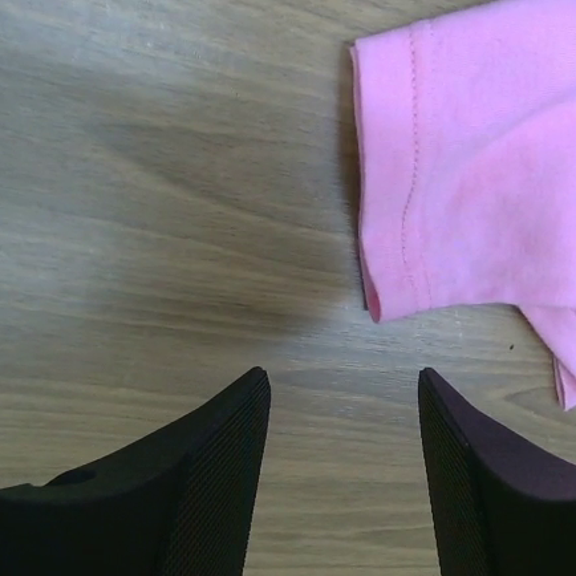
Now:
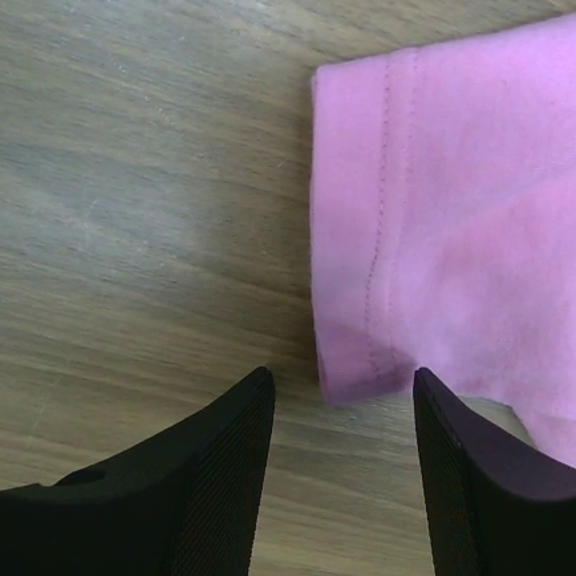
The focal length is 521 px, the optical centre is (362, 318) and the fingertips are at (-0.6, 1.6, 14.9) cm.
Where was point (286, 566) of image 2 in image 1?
[346, 481]
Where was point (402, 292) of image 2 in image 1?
[430, 221]
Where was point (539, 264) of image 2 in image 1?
[534, 183]
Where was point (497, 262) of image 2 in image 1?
[501, 185]
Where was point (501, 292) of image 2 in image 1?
[506, 210]
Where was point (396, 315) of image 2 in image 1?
[426, 241]
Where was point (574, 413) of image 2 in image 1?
[571, 301]
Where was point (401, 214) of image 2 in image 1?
[430, 152]
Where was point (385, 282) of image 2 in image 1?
[417, 213]
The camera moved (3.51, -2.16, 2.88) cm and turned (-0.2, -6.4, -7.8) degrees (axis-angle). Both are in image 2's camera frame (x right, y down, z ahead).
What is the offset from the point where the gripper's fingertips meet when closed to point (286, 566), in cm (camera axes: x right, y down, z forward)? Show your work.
Same point in image 1: (346, 481)
Lens distortion: small
With the camera's turn undone = (346, 481) rotated by (0.2, 6.4, 7.8) degrees = (382, 479)
Shift in x = 382 − 286 = 96 px
Pixels from centre = 382 − 362 = 20 px
Depth = (focal length × move right − pixels from centre × move ahead) ÷ shift = (521 × 3.51 − 20 × 2.88) ÷ 96 = (1828.71 − 57.6) ÷ 96 = 1771.11 ÷ 96 = 18.4 cm
Right of the camera = (x − centre x) × depth ÷ focal length = (286 − 362) × 18.4 ÷ 521 = -2.7 cm
Down from the camera = (y − centre y) × depth ÷ focal length = (566 − 318) × 18.4 ÷ 521 = 8.8 cm
Offset = (right, down, depth) − fingertips = (-2.7, 8.8, 18.4) − (-0.6, 1.6, 14.9) = (-2.1, 7.2, 3.5) cm
Between the fingers? no
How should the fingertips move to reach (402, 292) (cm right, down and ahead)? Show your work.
Same point in image 1: (430, 221)
Lens distortion: small
With the camera's turn undone = (430, 221) rotated by (0.2, 6.4, 7.8) degrees = (503, 231)
Shift in x = 503 − 402 = 101 px
Pixels from centre = 503 − 362 = 141 px
Depth = (focal length × move right − pixels from centre × move ahead) ÷ shift = (521 × 3.51 − 141 × 2.88) ÷ 101 = (1828.71 − 406.08) ÷ 101 = 1422.63 ÷ 101 = 14.1 cm
Right of the camera = (x − centre x) × depth ÷ focal length = (402 − 362) × 14.1 ÷ 521 = 1.1 cm
Down from the camera = (y − centre y) × depth ÷ focal length = (292 − 318) × 14.1 ÷ 521 = -0.7 cm
Offset = (right, down, depth) − fingertips = (1.1, -0.7, 14.1) − (-0.6, 1.6, 14.9) = (1.7, -2.3, -0.8) cm
Between the fingers? no
